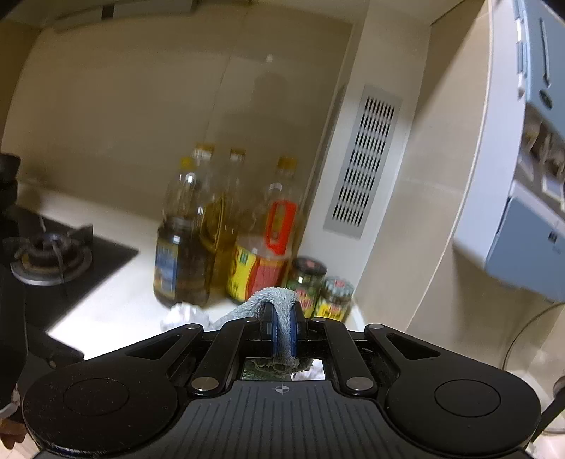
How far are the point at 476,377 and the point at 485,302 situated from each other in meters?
0.379

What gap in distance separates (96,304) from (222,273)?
0.250 m

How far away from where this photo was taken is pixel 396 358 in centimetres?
6.5

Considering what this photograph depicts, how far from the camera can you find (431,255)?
1.043 feet

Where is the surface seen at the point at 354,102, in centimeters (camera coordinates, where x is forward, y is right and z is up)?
(43.9, 14.7, 26.5)

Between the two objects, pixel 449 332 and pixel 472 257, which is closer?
pixel 472 257

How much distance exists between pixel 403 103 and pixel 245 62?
37.5 centimetres

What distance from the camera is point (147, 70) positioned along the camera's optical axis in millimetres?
547

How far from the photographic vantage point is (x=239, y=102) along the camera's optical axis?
22.35 inches

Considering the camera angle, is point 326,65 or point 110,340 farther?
point 326,65

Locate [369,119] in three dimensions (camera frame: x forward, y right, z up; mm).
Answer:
(449, 176, 235)

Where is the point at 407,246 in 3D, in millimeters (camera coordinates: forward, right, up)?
(390, 207, -4)

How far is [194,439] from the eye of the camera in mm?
39

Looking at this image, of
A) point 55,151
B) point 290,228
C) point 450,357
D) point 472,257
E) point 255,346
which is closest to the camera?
point 450,357

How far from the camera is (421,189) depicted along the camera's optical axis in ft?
1.244

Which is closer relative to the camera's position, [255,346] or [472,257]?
[255,346]

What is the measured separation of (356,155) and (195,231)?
321mm

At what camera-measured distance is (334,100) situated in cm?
53.1

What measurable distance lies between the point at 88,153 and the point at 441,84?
888 millimetres

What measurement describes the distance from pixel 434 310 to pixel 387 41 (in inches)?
19.61

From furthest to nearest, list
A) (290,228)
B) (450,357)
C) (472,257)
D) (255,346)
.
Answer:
1. (290,228)
2. (472,257)
3. (255,346)
4. (450,357)

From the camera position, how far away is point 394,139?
1.499ft

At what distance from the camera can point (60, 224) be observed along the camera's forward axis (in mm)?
573
